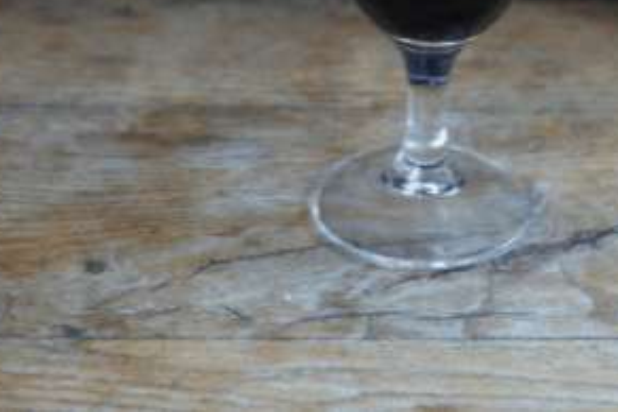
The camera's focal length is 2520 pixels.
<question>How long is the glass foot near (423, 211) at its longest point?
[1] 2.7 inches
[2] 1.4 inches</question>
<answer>[1] 2.7 inches</answer>
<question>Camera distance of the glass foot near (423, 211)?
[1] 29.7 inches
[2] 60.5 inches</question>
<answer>[1] 29.7 inches</answer>
